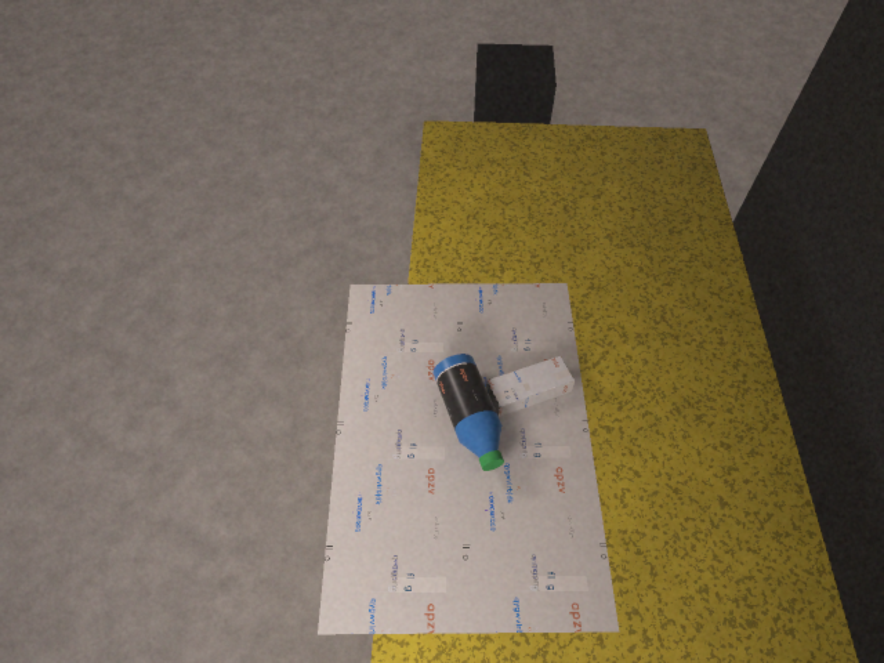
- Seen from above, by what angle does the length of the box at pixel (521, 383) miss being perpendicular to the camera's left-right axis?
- around 69 deg
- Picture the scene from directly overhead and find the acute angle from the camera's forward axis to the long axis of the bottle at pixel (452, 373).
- around 18 deg
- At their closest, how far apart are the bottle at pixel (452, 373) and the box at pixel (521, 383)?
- around 0.6 cm
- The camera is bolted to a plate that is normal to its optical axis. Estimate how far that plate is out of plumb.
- around 55 deg
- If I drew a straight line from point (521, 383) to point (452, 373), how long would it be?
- around 10.0 cm
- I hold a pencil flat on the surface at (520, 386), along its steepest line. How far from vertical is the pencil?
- around 90 deg
